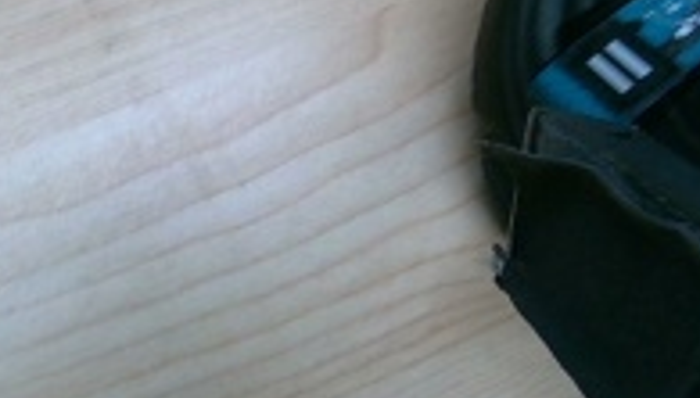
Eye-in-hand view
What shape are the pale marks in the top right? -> They are two short, parallel bars.
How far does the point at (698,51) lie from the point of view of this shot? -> Roughly 155 millimetres.
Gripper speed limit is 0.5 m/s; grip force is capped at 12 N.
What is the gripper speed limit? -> 0.5 m/s
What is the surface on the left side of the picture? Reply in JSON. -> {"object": "light wooden surface"}
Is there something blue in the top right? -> Yes, there is a blue item in the top right.
